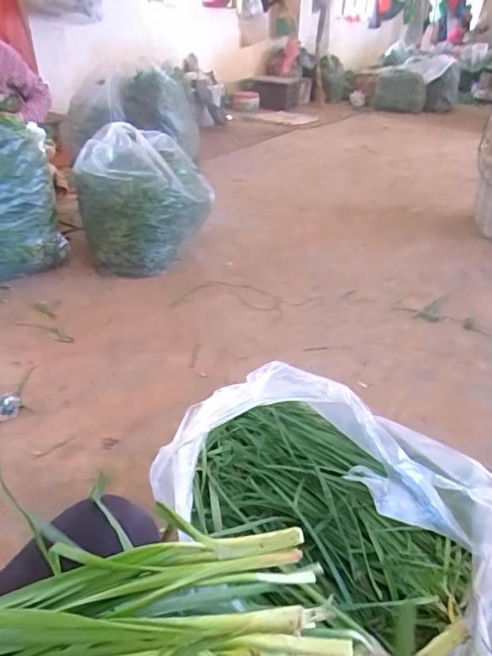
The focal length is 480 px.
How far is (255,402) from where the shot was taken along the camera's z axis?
67.2cm

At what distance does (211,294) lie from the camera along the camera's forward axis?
1715 mm

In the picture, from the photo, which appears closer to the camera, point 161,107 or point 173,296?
point 173,296

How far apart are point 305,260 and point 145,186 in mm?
699

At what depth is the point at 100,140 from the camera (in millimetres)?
1719

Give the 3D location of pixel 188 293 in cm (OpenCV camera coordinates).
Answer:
(-20.6, -12.4, 173.7)

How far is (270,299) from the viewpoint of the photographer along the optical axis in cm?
170.5

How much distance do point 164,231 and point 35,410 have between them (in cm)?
79.5

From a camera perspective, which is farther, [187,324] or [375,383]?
[187,324]

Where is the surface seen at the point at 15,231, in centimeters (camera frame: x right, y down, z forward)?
(-78.2, -32.9, 163.8)

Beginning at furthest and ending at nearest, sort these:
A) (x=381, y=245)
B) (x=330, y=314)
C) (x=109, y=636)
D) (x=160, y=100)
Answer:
(x=160, y=100) → (x=381, y=245) → (x=330, y=314) → (x=109, y=636)

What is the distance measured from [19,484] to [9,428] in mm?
176

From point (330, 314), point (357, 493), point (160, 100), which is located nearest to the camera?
point (357, 493)

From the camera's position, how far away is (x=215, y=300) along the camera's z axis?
1677 millimetres

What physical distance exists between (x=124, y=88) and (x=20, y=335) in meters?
1.732

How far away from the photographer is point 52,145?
216.4 centimetres

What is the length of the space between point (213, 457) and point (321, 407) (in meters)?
0.218

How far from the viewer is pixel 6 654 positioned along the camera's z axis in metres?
0.227

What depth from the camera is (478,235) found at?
220.0cm

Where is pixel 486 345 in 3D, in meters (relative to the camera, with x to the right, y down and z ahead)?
(0.740, 0.055, 1.489)

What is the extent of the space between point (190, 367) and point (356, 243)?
1.124 m

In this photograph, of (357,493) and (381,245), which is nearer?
(357,493)

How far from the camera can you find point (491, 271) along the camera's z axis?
1908 mm
